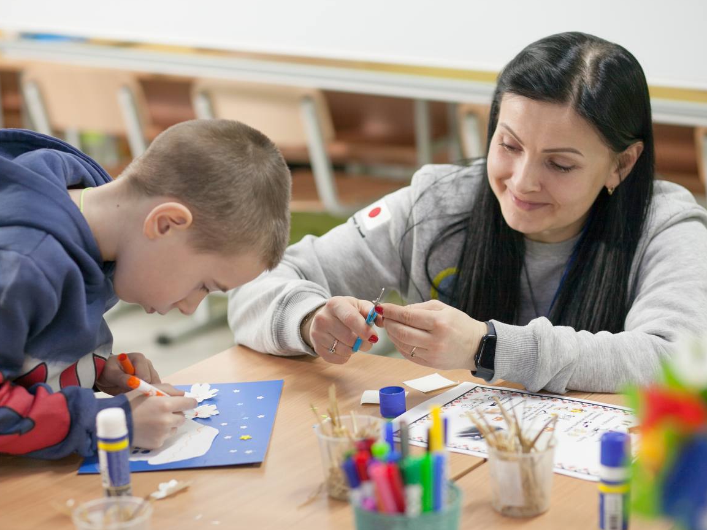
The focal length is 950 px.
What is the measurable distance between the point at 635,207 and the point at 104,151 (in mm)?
3906

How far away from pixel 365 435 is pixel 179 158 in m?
0.45

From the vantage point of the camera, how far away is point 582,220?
5.81 feet

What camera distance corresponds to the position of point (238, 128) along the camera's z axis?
4.28 ft

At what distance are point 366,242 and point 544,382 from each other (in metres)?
0.55

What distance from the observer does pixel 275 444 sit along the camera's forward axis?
1.29m

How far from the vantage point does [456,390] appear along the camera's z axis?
4.82 feet

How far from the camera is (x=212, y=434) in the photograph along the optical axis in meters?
1.31

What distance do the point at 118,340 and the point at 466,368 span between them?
2.59 m

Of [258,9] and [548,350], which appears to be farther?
[258,9]

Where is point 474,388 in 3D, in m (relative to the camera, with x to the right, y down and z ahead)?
(0.19, 0.19, 1.48)

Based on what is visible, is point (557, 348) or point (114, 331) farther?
point (114, 331)

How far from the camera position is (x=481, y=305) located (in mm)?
1773

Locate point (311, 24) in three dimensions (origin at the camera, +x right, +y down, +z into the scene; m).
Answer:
(-0.14, -0.78, 3.10)

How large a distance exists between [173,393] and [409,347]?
36 cm

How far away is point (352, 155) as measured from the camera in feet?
13.6

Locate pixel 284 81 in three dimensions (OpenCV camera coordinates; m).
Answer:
(-0.24, -0.63, 3.26)

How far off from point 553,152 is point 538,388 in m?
0.41

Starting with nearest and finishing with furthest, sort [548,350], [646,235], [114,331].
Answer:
[548,350], [646,235], [114,331]

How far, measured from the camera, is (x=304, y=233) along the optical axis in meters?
4.84

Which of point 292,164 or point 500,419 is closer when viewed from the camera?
point 500,419

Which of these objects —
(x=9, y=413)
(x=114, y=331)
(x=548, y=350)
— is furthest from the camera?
(x=114, y=331)

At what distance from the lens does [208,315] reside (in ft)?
13.0
